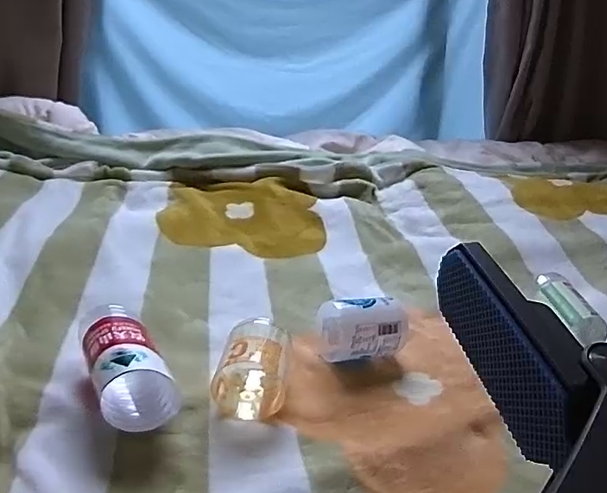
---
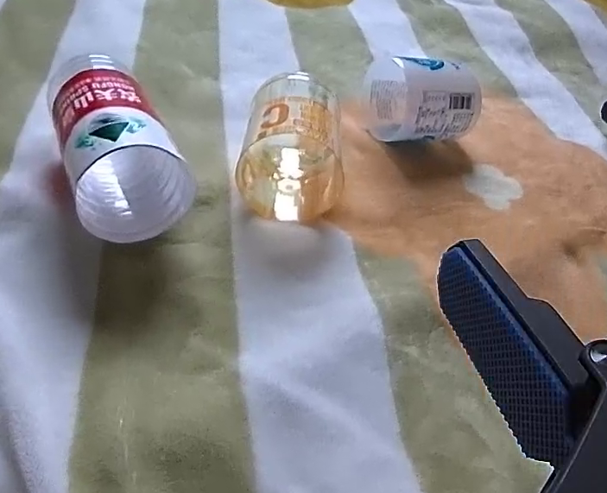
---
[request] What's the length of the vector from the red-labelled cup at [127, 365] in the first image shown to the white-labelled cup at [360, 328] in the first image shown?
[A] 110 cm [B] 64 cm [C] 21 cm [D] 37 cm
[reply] [C] 21 cm
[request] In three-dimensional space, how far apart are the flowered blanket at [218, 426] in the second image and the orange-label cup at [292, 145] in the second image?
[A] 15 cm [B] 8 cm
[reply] [A] 15 cm
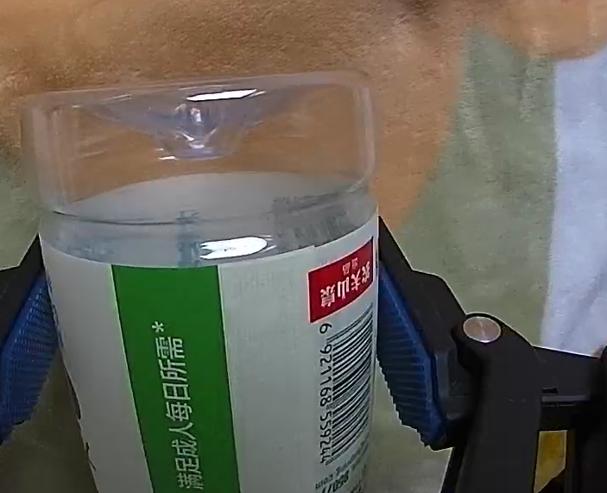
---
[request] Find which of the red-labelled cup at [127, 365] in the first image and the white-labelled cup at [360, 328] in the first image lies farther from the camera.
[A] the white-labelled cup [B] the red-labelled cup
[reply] [A] the white-labelled cup
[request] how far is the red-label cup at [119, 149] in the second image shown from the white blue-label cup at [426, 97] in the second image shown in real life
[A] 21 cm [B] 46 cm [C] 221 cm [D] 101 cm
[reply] [A] 21 cm
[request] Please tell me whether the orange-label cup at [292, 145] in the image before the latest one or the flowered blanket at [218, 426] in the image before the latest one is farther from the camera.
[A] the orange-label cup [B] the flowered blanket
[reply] [A] the orange-label cup
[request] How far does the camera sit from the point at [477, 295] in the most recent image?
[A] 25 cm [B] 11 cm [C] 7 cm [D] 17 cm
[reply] [D] 17 cm
